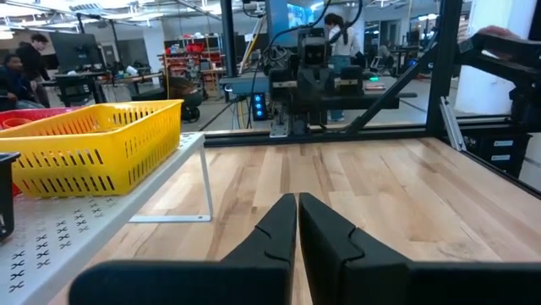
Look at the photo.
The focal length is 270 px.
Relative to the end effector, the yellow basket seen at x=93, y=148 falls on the left.
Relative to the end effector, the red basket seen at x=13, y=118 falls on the left.
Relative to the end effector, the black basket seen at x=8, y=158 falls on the left.
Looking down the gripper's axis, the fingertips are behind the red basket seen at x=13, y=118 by 23.2 centimeters.
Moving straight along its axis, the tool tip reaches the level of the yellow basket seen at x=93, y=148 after 9.1 centimeters.
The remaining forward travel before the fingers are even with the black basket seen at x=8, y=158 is 6.0 centimeters.
